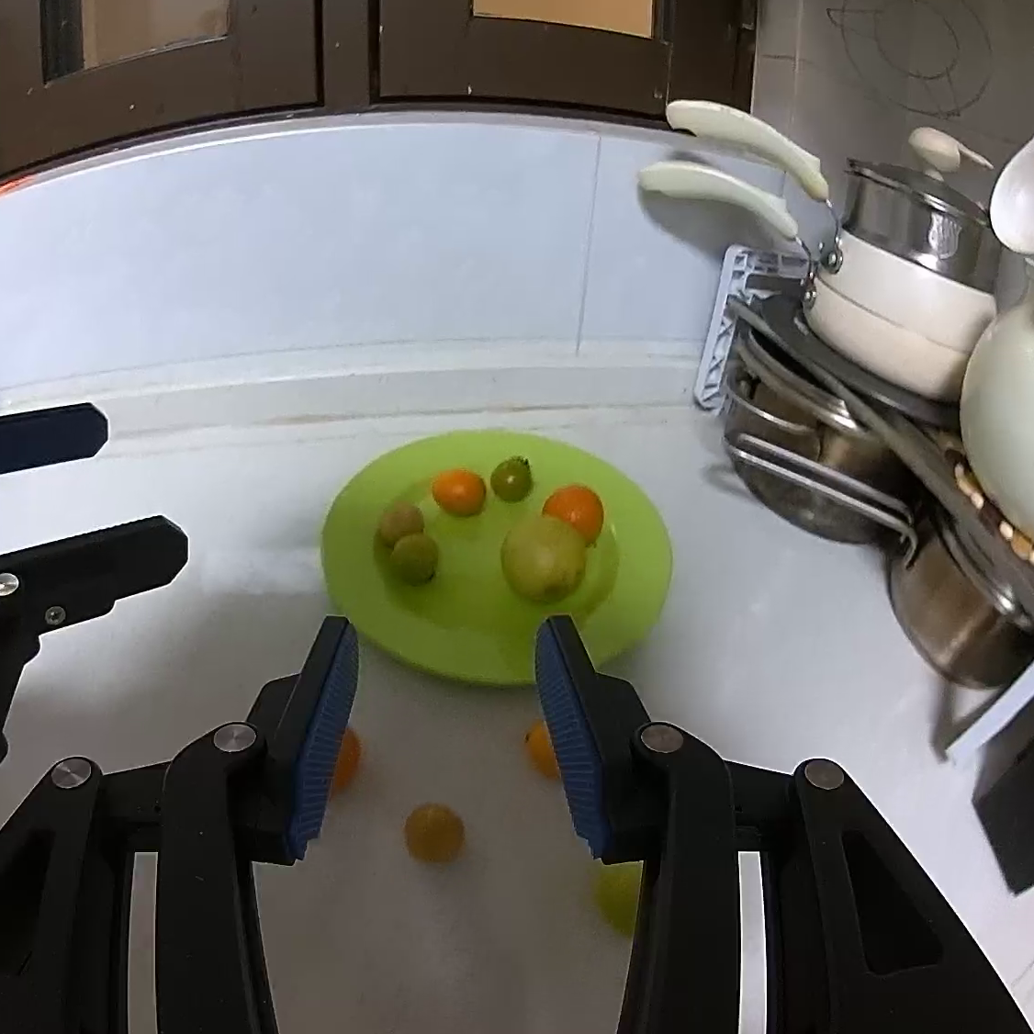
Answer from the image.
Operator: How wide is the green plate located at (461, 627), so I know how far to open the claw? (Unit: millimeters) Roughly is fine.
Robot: 218
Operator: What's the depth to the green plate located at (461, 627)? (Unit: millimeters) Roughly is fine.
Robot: 313
